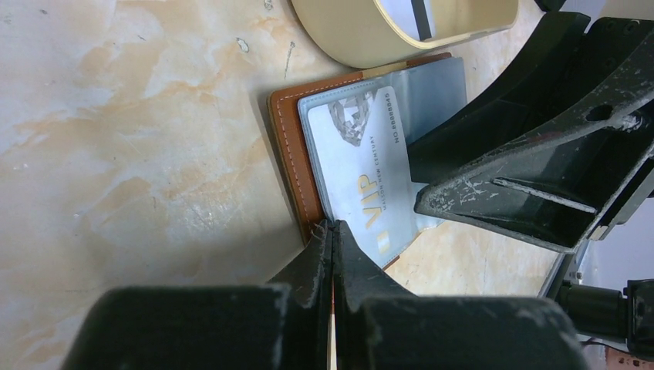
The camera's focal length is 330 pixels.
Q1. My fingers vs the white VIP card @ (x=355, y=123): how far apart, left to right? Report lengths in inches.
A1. Right by 0.4 in

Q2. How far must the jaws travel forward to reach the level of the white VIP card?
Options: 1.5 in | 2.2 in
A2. 1.5 in

